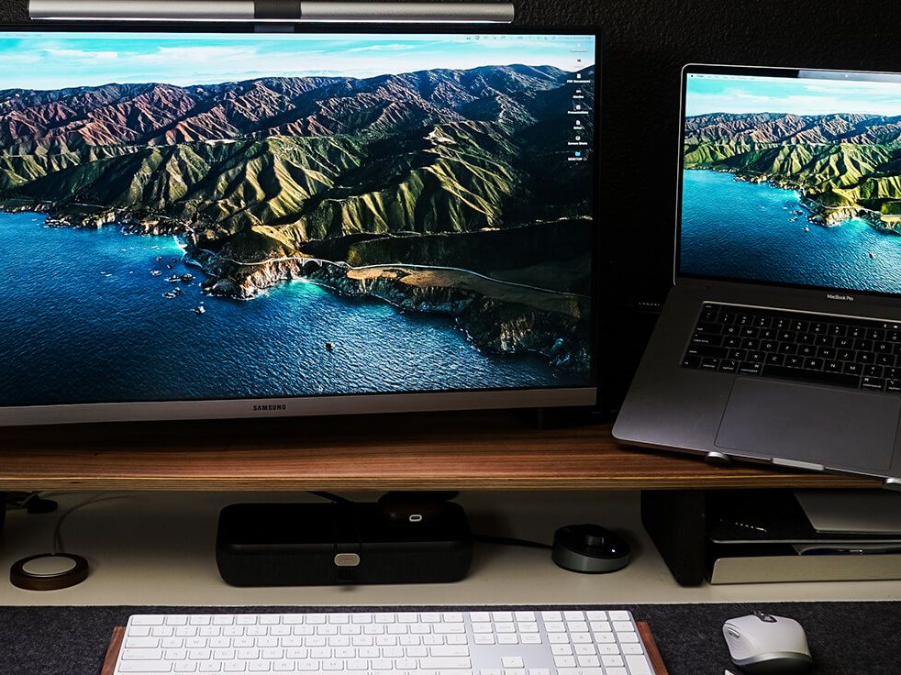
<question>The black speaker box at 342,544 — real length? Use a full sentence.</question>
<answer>The longest measurement of the black speaker box at 342,544 is around 0.22 m.</answer>
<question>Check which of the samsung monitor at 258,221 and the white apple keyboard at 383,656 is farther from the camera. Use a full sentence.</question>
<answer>Given the samsung monitor at 258,221 and the white apple keyboard at 383,656, the farther one from the lens is the samsung monitor.</answer>
